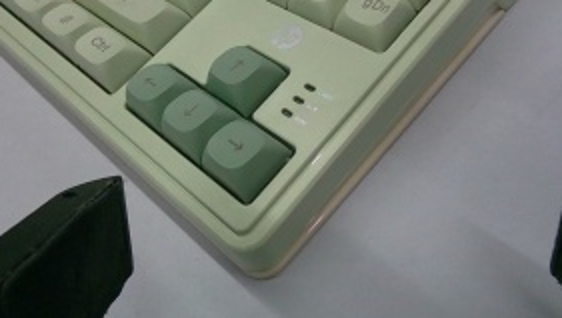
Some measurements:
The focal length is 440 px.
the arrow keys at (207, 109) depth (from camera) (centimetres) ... 12.2
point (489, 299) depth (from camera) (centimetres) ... 10.7
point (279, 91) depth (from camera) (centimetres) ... 12.5
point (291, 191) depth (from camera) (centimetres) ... 11.1
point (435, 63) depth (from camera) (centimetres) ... 12.9
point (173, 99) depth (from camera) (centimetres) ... 12.8
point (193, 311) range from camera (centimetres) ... 12.3
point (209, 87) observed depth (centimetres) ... 13.3
